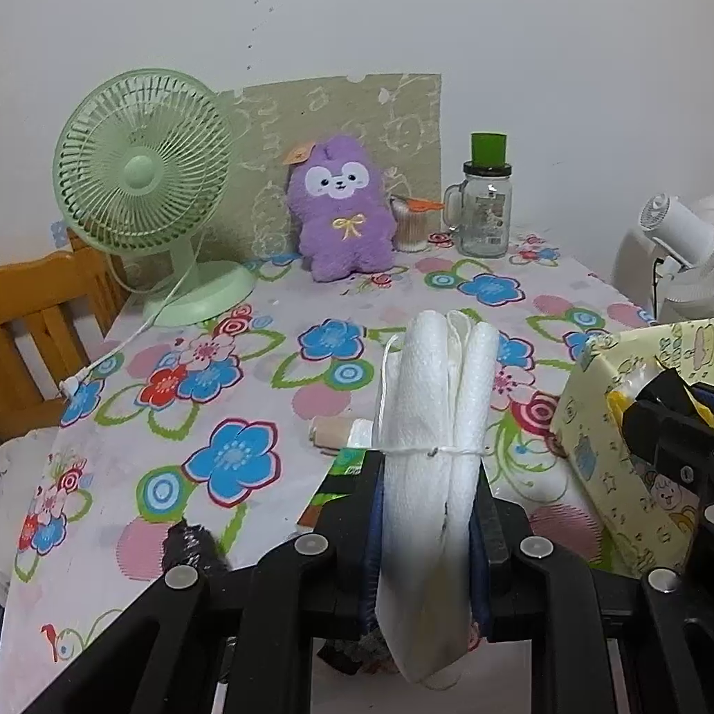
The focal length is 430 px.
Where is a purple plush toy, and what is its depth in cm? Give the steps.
Position in the image: (337, 200)
Endpoints: (298, 218), (384, 197)
Apparent span = √((384 − 298)² + (218 − 197)²) = 89 px
True span ≈ 12.4 cm
Distance from the camera = focal length × true span ÷ apparent span = 430 × 12.4 ÷ 89 = 59.9 cm
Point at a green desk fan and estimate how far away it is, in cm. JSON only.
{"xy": [142, 169], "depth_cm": 33.8}
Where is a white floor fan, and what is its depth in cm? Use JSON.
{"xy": [710, 243], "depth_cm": 69.2}
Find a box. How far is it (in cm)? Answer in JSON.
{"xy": [649, 515], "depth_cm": 20.1}
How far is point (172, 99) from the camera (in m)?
0.328
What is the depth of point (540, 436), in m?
0.331
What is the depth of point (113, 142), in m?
0.315
